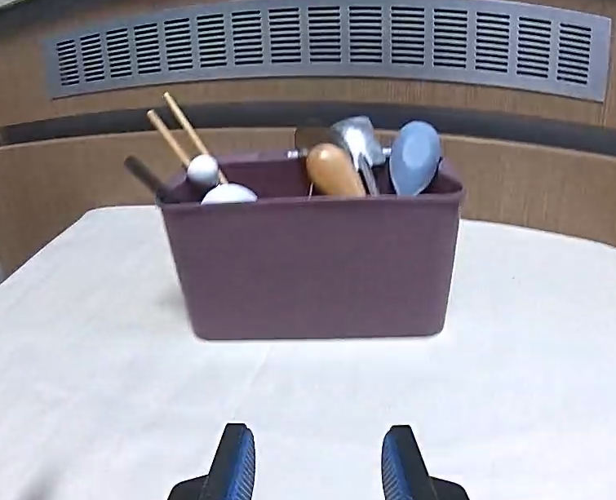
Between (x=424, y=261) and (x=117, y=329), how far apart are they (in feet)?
0.75

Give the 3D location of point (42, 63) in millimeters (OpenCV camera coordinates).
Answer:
(-316, -232, 515)

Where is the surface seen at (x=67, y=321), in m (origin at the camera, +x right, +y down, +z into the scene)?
(-0.195, 0.054, 0.372)

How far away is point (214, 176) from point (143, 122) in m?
0.25

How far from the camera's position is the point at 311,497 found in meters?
0.23

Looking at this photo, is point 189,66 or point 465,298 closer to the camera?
point 465,298

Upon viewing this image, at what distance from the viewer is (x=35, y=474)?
0.780 ft

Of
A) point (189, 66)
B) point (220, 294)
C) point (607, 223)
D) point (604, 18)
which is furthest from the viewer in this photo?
point (189, 66)

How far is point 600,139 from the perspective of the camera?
40.9 cm

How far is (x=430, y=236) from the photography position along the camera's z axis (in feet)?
0.97

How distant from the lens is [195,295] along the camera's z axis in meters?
0.33

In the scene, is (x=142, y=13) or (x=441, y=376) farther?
(x=142, y=13)

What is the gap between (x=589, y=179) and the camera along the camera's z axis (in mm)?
421

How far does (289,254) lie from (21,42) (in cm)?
47.5

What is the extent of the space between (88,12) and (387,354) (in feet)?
1.54

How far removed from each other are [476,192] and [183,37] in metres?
0.33

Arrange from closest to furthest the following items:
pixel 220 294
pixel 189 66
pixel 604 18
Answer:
pixel 220 294
pixel 604 18
pixel 189 66

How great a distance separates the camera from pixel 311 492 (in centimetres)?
22.8

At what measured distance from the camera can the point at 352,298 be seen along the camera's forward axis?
31.9 cm

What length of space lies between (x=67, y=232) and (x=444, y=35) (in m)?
0.44

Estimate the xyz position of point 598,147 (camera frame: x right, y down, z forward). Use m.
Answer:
(0.273, -0.105, 0.415)

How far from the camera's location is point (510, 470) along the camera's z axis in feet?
0.75
